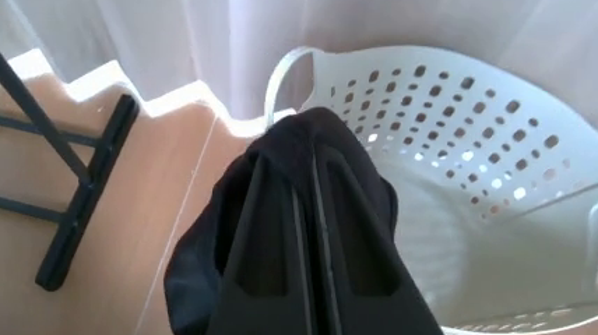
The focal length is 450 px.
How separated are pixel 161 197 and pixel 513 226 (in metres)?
0.623

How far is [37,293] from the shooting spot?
762mm

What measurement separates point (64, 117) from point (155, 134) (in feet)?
0.658

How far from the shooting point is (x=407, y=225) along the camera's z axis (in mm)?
857

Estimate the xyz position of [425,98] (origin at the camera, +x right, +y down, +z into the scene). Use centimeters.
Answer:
(19.8, -10.8, 72.8)

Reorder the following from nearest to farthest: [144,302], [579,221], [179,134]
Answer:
[579,221]
[144,302]
[179,134]

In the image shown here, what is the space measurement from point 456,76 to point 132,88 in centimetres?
64.3

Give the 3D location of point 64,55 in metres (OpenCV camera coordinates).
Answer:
(-0.465, -0.224, 0.873)

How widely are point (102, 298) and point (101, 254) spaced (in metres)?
0.079

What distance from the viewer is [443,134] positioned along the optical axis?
2.565 feet

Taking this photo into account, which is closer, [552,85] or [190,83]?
[552,85]

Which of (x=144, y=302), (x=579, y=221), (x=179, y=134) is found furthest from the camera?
(x=179, y=134)

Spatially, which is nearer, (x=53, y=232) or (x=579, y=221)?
(x=579, y=221)

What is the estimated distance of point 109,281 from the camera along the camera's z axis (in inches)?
30.89

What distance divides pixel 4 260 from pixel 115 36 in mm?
452

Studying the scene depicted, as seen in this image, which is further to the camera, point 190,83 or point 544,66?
point 190,83

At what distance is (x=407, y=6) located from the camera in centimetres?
60.7

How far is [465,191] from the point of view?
2.734 ft

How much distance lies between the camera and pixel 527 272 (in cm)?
67.3

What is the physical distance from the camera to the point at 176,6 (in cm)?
75.4

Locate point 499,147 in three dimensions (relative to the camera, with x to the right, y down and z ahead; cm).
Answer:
(31.3, -3.1, 73.0)

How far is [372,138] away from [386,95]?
115mm

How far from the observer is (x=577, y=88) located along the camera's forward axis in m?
0.643
